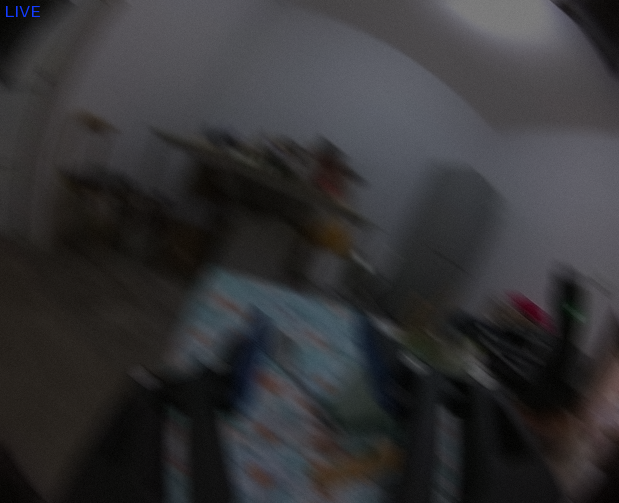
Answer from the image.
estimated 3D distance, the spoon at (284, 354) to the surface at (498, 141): 353cm
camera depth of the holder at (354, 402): 24cm
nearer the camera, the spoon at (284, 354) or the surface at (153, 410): the surface at (153, 410)
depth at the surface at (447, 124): 213cm
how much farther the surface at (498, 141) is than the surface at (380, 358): 201cm
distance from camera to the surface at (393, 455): 23cm
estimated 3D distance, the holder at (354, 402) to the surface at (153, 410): 25cm
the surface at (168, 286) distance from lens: 112cm
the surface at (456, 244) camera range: 193cm
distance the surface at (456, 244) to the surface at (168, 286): 230cm
